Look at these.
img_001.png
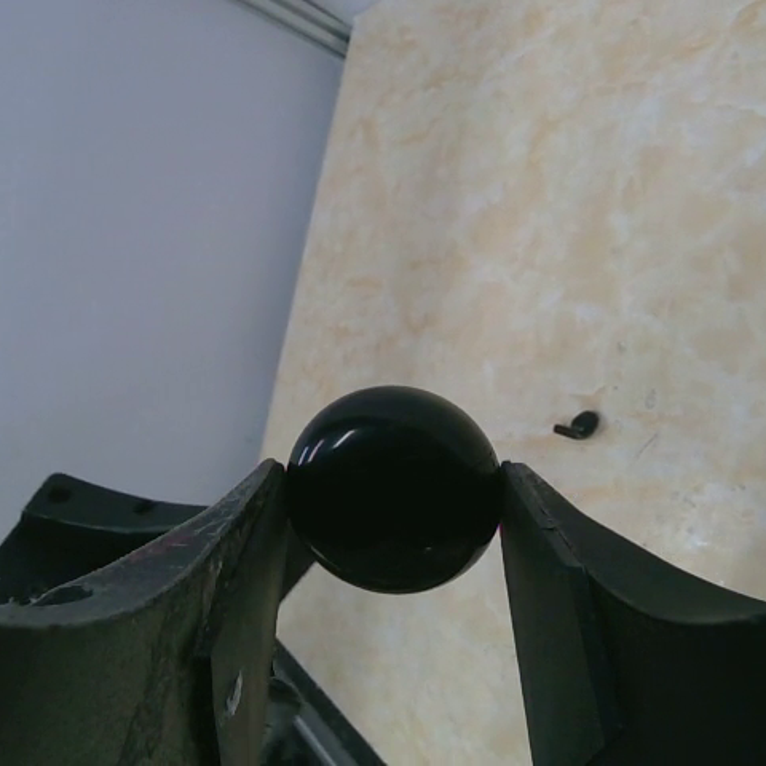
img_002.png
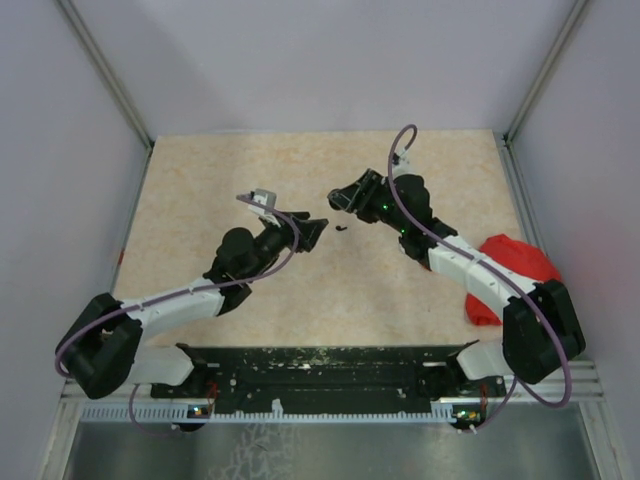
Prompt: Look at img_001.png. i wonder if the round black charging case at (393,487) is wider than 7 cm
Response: No

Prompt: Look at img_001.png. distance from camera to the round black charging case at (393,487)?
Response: The camera is separated from the round black charging case at (393,487) by 13.2 cm.

